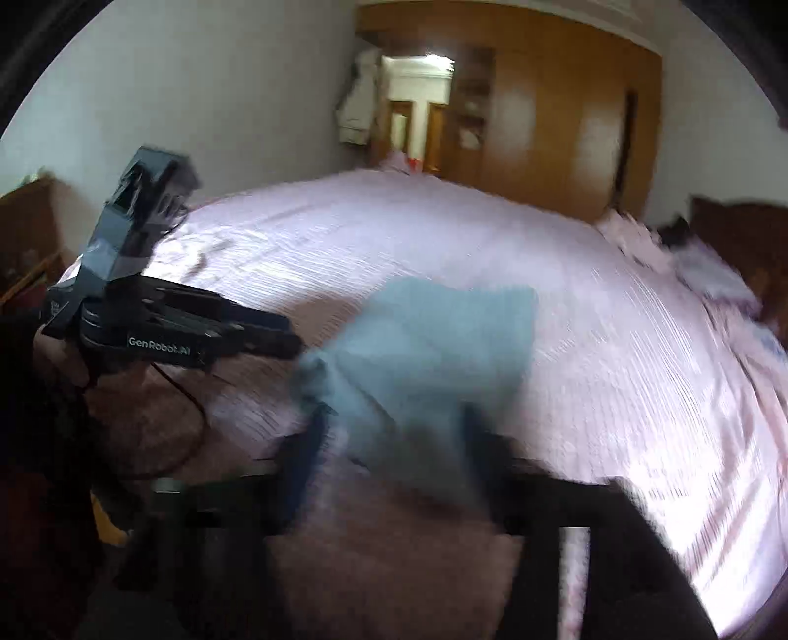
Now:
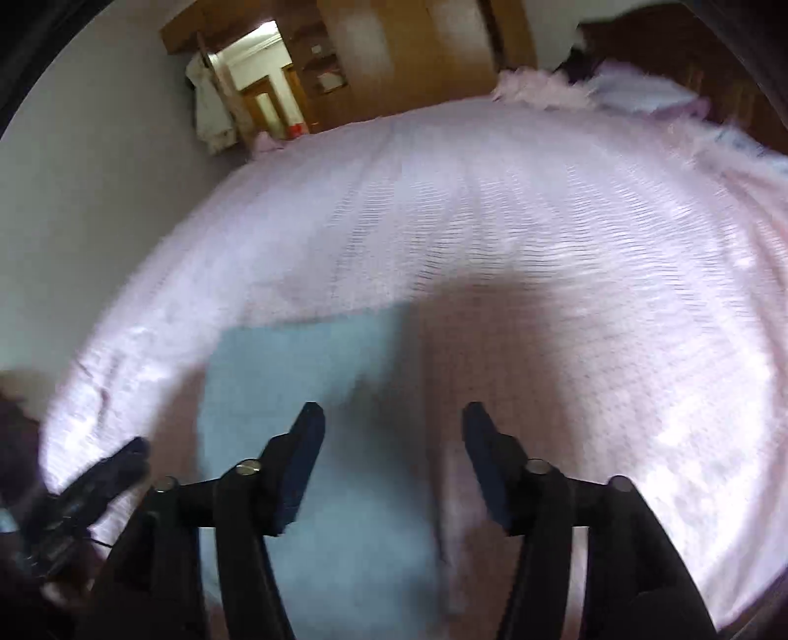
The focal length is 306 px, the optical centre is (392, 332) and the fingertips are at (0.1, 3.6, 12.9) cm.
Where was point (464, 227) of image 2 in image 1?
[558, 315]
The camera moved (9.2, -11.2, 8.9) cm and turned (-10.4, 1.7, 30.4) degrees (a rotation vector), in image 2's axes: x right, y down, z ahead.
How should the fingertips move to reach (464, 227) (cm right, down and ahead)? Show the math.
Same point in image 1: (558, 315)
Lens distortion: too large to triangulate
Estimated depth ≈ 31.4 cm
Right of the camera ≈ 7.9 cm
Down from the camera ≈ -11.6 cm
From the fingertips = (right, down, depth) − fingertips = (7.9, -11.6, 31.4) − (0.1, 3.6, 12.9) = (7.8, -15.2, 18.5) cm
Between the fingers? no
